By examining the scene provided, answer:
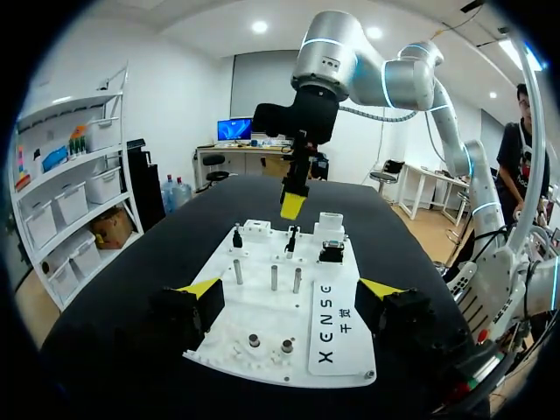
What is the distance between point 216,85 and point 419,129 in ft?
11.424

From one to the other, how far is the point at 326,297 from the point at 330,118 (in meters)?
0.241

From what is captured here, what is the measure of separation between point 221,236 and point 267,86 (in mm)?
3289

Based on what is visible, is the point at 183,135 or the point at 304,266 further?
the point at 183,135

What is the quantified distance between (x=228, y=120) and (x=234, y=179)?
2453 mm

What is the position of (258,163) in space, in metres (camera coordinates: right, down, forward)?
(-0.503, -0.851, 2.988)

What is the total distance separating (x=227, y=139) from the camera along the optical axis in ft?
9.230

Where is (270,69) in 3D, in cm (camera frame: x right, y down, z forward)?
(-31.7, -258.3, 254.7)

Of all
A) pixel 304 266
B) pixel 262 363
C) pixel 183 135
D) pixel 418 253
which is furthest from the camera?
pixel 183 135

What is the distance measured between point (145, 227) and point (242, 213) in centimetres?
152.2

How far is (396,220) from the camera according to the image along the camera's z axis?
49.7 cm

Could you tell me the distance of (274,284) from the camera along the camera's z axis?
234 mm

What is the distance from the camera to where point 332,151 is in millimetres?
2847

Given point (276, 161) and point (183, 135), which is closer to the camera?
point (276, 161)

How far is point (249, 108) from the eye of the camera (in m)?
2.924

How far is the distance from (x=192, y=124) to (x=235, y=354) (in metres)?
2.909

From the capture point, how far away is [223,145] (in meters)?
2.623

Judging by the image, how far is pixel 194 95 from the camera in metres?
2.072

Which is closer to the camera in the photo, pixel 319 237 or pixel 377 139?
pixel 319 237

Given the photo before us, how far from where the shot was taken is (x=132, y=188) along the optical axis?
1.161m

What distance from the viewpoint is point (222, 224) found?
424 mm

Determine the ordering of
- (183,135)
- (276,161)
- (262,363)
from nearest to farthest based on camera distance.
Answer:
(262,363) → (276,161) → (183,135)

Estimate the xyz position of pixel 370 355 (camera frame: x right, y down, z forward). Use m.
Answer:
(0.090, 0.155, 0.142)
